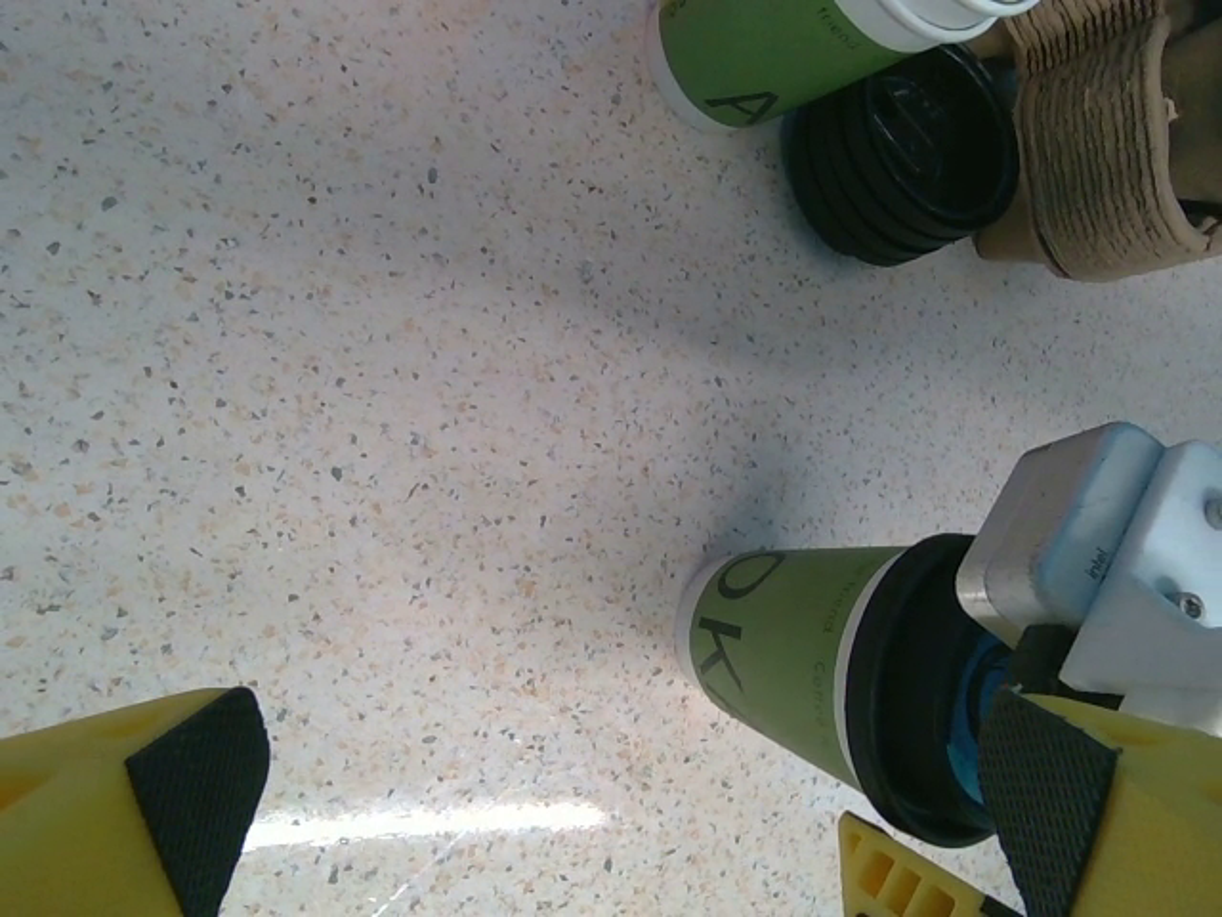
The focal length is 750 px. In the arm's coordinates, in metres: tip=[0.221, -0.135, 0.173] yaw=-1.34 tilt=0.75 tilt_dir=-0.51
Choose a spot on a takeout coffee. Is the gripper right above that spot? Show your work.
Takeout coffee: at (793, 660)
Spot straight below the gripper: (345, 589)
Gap right in the image ≈ 0.117 m
Gap up in the image ≈ -0.021 m
Image right, in the arm's axes = (cos(yaw), sin(yaw)) = (cos(-1.34), sin(-1.34)) = (0.229, -0.973)
Image up, in the arm's axes = (-sin(yaw), cos(yaw)) = (0.973, 0.229)
Move = gap right * image right + gap up * image up = 0.117 * (0.229, -0.973) + (-0.021) * (0.973, 0.229) = (0.006, -0.119) m
New position = tip + move = (0.221, -0.135) + (0.006, -0.119) = (0.227, -0.254) m
Length of the move = sqrt(0.006^2 + (-0.119)^2) = 0.119 m
Lined up (within 0.02 m)? 0.119 >= 0.02, so no
